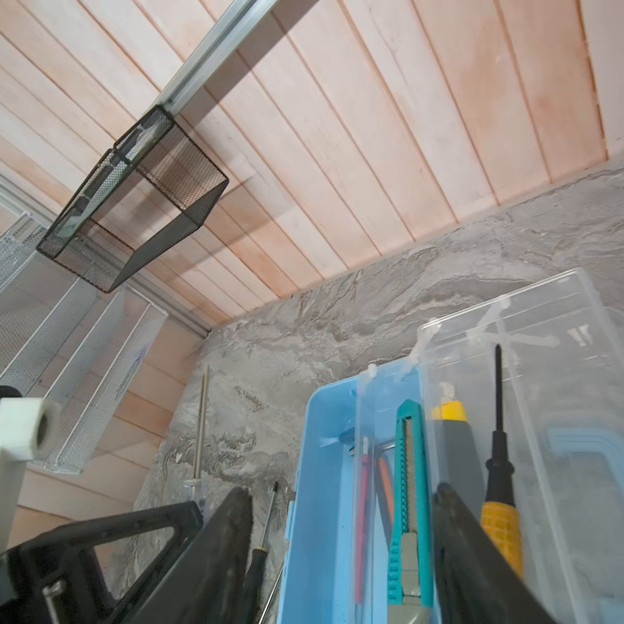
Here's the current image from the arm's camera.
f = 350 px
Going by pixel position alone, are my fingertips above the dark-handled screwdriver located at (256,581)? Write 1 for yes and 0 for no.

1

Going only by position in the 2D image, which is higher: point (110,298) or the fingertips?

Point (110,298)

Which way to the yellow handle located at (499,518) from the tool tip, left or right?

Right

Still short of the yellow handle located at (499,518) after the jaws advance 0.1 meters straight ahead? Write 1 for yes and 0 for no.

0

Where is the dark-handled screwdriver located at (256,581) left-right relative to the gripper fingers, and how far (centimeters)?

Left by 8.8 centimeters

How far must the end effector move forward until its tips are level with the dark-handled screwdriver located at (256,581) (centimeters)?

About 16.8 centimeters

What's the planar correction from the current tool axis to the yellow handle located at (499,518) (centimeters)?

Right by 9.5 centimeters and down by 10.0 centimeters

